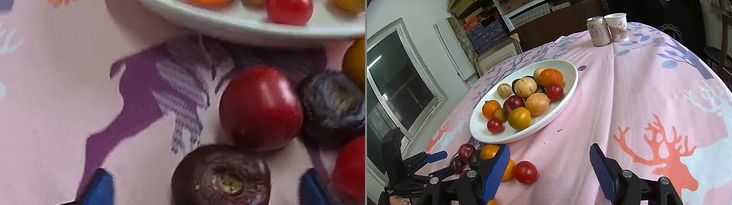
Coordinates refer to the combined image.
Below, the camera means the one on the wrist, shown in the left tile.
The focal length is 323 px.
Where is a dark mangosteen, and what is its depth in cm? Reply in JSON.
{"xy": [221, 191], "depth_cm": 12.2}
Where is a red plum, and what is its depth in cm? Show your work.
Pixel: (260, 107)
Opposite edges: (239, 72), (278, 149)
Size in pixels = sqrt((278 - 239)^2 + (149 - 72)^2) = 86 px
Real size ≈ 3.9 cm
Distance from the camera = focal length * real size / size in pixels = 323 * 3.9 / 86 = 14.6 cm
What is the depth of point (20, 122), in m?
0.16
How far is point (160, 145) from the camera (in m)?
0.16
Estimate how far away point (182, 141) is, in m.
0.16
